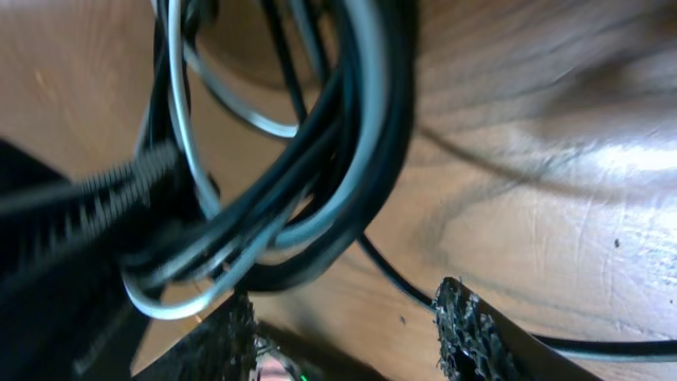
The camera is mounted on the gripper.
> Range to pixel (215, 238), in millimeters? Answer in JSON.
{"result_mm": 108}
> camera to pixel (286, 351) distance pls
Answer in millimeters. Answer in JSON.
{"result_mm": 457}
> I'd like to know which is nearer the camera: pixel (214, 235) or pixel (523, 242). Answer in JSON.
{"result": "pixel (214, 235)"}
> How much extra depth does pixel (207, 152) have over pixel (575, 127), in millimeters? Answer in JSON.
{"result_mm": 208}
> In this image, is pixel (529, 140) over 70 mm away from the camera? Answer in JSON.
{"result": true}
